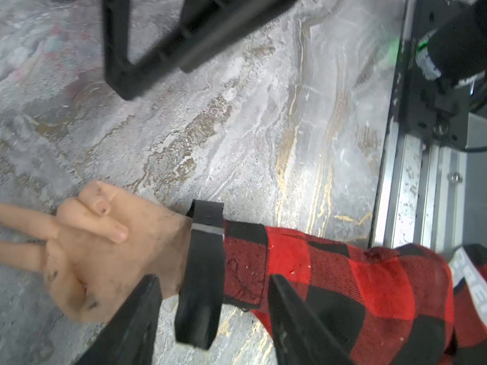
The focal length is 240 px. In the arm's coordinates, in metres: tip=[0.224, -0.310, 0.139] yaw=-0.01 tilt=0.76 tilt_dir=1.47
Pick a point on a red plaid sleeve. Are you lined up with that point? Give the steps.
Red plaid sleeve: at (379, 295)
Going straight down, the gripper lands at: (210, 275)
Gap right in the picture: about 0.115 m
Gap up in the picture: about -0.019 m
Picture right, in the arm's axes = (cos(yaw), sin(yaw)) = (cos(-0.01), sin(-0.01)) = (1.000, -0.010)
Picture up, in the arm's axes = (-sin(yaw), cos(yaw)) = (0.010, 1.000)
Move = gap right * picture right + gap up * picture up = 0.115 * (1.000, -0.010) + (-0.019) * (0.010, 1.000) = (0.115, -0.020) m
New position = tip + move = (0.224, -0.310) + (0.115, -0.020) = (0.339, -0.330) m
Length of the move = sqrt(0.115^2 + (-0.020)^2) = 0.117 m
Lined up (within 0.02 m)? 0.117 >= 0.02, so no
